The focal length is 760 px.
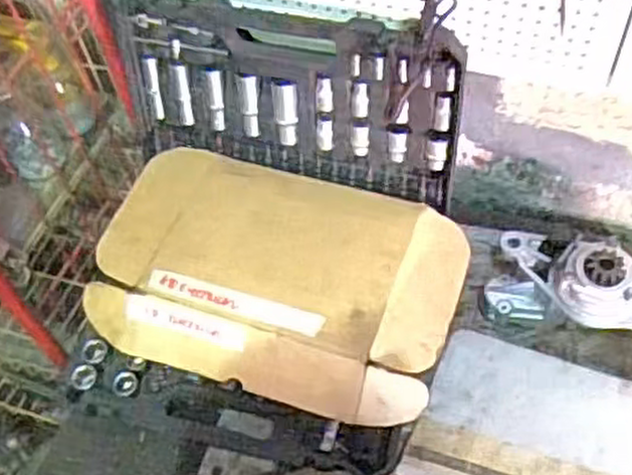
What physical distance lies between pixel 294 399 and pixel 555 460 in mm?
268

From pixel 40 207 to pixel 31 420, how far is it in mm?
585

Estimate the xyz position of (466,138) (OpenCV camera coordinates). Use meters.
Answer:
(0.185, -0.122, 0.929)

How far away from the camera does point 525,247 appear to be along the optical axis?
2.821 ft

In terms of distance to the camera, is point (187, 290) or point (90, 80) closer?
point (187, 290)

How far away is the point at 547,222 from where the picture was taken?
0.998 m

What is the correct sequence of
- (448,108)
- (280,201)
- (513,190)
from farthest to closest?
(513,190)
(280,201)
(448,108)

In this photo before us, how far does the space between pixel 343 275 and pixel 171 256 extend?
0.617 ft

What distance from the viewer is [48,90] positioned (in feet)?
2.932

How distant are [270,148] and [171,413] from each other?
0.320 meters

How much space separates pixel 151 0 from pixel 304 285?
34.1 cm

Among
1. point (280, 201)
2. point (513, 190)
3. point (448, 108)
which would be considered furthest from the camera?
point (513, 190)

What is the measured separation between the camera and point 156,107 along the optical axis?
915 millimetres

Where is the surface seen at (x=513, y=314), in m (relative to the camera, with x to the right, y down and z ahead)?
(0.225, 0.087, 0.858)

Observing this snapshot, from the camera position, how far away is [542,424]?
78.8 cm

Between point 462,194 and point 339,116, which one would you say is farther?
point 462,194

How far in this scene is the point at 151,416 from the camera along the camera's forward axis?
0.835 meters

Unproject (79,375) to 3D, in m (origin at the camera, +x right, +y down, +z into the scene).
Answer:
(-0.261, 0.153, 0.849)

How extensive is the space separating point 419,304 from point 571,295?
0.166 m

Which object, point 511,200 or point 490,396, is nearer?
point 490,396

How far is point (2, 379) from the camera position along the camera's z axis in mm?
1432

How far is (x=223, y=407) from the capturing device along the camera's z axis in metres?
0.845

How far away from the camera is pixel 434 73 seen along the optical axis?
75.7 centimetres
